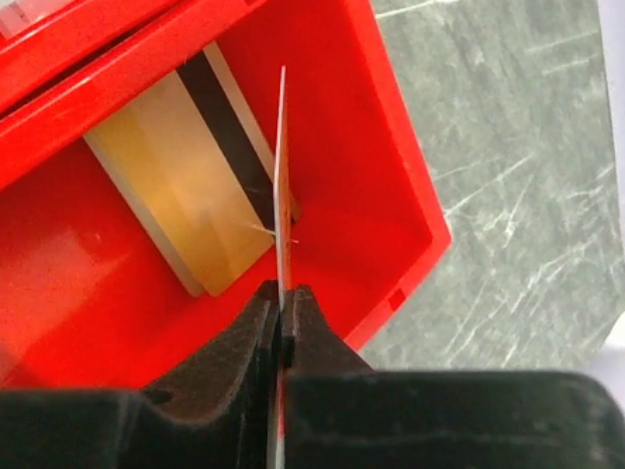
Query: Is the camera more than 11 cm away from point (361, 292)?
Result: yes
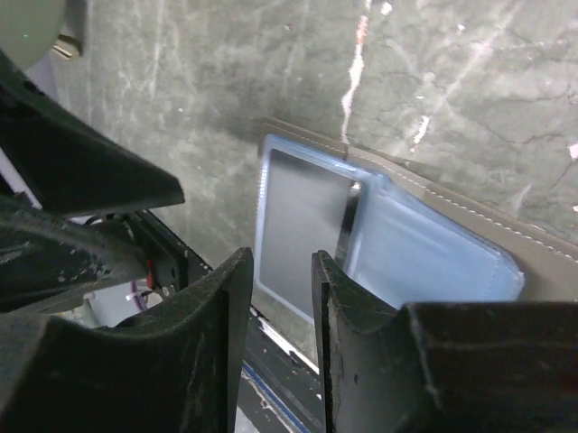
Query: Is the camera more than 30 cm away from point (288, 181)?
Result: no
